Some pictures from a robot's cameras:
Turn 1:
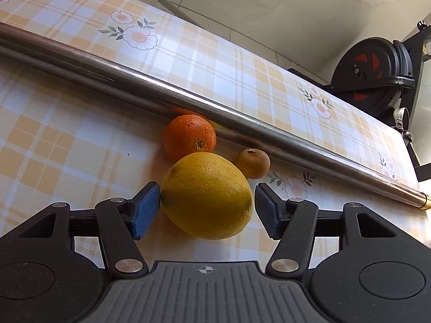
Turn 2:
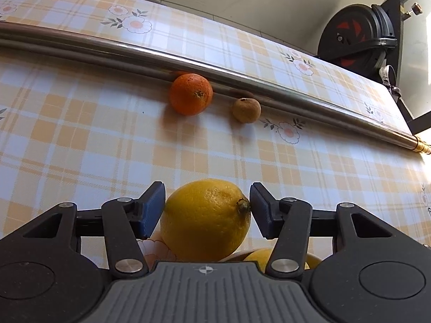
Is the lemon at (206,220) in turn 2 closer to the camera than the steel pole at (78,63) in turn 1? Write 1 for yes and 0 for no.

1

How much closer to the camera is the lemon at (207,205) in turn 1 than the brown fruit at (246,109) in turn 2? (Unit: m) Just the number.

0.114

